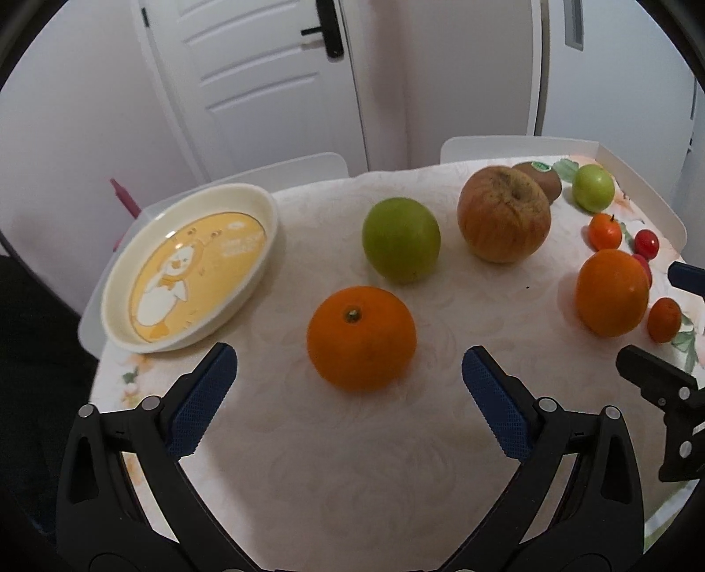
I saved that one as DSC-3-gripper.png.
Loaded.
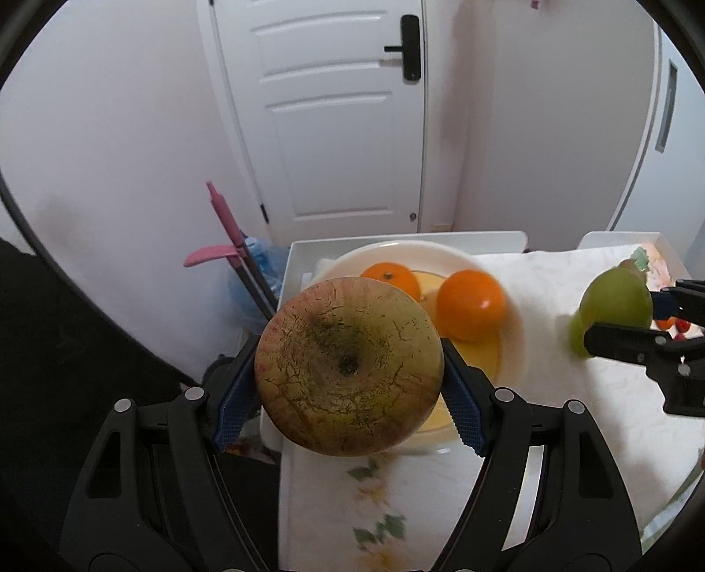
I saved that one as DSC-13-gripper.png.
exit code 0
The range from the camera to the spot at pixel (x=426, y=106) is 35 in.
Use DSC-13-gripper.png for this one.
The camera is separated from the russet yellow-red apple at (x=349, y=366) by 3 in.
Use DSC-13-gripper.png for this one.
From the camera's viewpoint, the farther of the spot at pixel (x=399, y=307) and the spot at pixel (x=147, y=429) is the spot at pixel (x=399, y=307).
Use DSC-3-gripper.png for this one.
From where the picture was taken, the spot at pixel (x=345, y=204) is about 10 in away.
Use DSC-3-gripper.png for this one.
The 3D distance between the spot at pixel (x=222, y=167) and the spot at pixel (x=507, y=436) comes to 52 in.
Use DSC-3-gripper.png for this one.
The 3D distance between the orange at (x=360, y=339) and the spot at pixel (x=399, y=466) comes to 3 in.
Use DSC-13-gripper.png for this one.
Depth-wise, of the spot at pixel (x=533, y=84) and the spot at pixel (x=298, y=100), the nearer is the spot at pixel (x=533, y=84).
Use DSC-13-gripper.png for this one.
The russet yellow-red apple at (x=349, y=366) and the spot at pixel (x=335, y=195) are 47 in apart.
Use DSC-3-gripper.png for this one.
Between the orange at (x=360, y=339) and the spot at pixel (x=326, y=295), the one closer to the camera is the orange at (x=360, y=339).
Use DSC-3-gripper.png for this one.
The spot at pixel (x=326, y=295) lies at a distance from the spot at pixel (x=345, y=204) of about 4 in.
